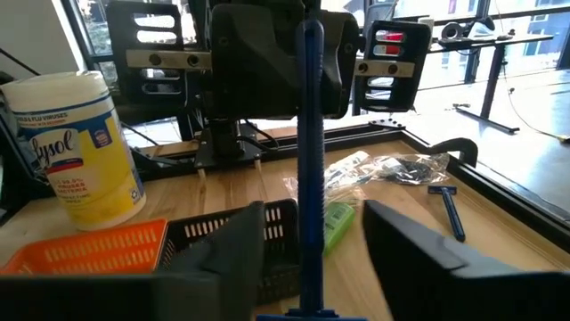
Turning the picture a quarter turn clockwise, is the blue razor at pixel (452, 214) then below or above the stick at pixel (311, 134)? Return JSON.
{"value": "below"}
Would a gripper moving from the stick at pixel (311, 134) to the blue razor at pixel (452, 214) need to go leftward in the frame? Return JSON.
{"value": "no"}
If a cord tied at the lens exactly reached the stick at pixel (311, 134), would it be too short for the blue razor at pixel (452, 214)? Return JSON.
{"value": "yes"}
Would the lens need a longer focus distance for the blue razor at pixel (452, 214) than for the stick at pixel (311, 134)? Return JSON.
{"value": "yes"}
